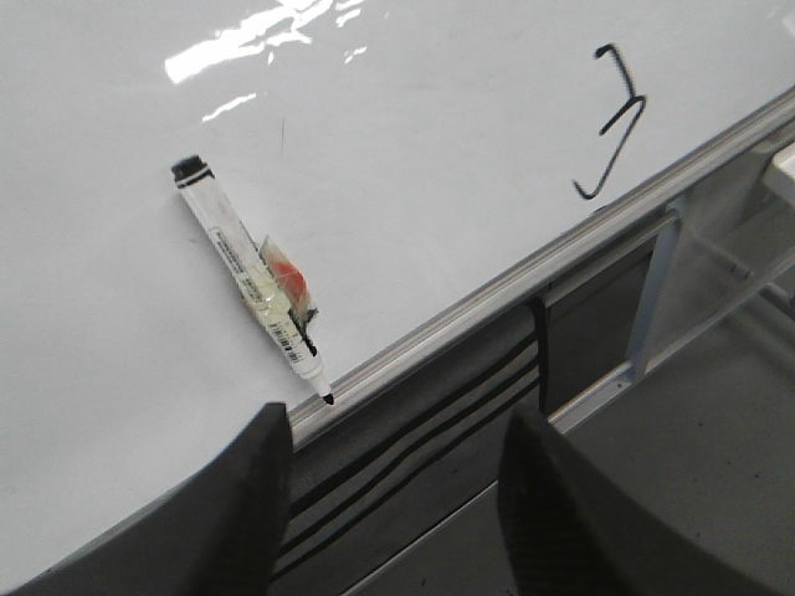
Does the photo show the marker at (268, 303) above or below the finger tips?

above

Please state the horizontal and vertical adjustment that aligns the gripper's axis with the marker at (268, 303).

left: 5.6 centimeters / down: 3.9 centimeters

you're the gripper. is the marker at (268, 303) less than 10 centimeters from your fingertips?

no

